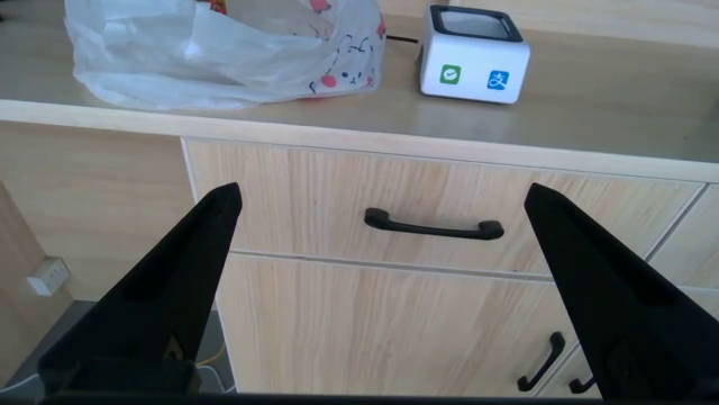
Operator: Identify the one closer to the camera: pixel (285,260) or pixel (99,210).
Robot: Pixel (285,260)
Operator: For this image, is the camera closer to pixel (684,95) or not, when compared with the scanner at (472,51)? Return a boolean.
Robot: False
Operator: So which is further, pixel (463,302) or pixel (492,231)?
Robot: Pixel (463,302)
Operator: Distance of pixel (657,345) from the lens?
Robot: 7.1 cm
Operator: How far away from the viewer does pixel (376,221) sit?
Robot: 33.9 cm
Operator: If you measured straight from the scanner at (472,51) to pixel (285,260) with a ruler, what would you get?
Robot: 27.7 cm
